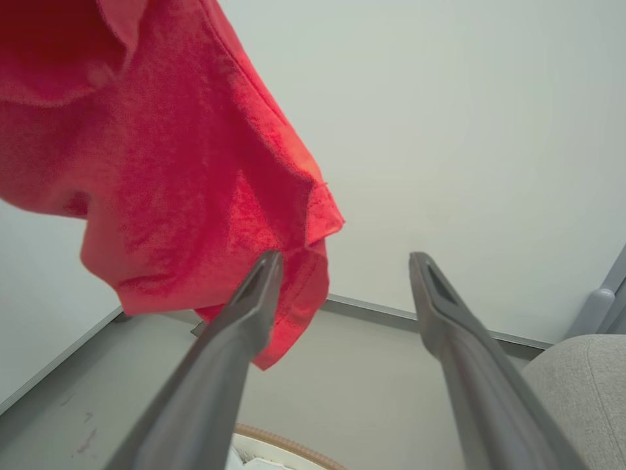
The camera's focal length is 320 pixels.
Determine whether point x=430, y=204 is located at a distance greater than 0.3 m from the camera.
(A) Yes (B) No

A

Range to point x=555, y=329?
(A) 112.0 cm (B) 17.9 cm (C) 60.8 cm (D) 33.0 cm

C

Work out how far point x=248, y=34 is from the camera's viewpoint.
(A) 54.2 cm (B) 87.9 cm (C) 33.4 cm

A

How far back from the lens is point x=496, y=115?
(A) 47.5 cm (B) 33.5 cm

A

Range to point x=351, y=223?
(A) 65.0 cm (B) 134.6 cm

A

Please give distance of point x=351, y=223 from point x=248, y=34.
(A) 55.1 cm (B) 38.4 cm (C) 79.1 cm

B

